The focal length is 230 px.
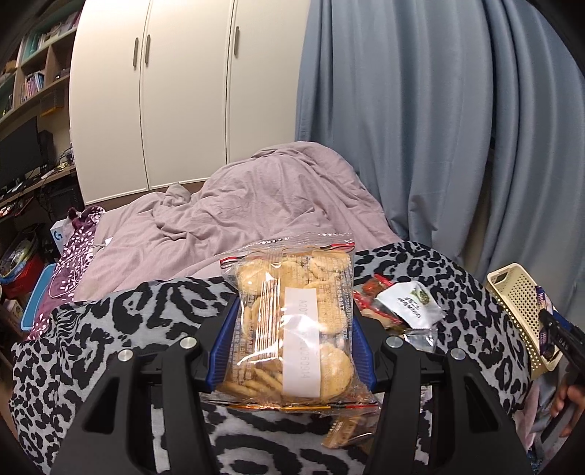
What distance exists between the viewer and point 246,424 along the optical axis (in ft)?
0.494

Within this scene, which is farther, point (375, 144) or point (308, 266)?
point (375, 144)

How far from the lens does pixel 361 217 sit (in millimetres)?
792

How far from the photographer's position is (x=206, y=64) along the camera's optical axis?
782mm

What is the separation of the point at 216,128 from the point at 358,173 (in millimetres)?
746

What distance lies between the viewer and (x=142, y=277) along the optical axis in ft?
1.530

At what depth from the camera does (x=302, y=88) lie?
1.002 m

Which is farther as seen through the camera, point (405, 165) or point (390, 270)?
point (405, 165)

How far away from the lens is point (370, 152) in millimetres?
836

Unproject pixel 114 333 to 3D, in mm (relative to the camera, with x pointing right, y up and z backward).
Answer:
(-220, -115, -197)

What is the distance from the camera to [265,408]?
0.246ft

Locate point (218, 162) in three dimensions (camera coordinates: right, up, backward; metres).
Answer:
(-0.392, 0.423, -1.111)

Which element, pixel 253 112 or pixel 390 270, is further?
pixel 253 112

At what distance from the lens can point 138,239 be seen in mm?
604

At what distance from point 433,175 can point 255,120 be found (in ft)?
2.976

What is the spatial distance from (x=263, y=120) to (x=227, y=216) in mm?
650

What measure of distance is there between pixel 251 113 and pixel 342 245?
1145 millimetres

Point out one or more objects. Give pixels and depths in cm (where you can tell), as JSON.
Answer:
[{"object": "leopard-print blanket", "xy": [110, 329], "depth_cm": 19.9}, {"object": "blue packet", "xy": [545, 329]}, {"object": "clear cookie bag", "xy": [293, 322]}]
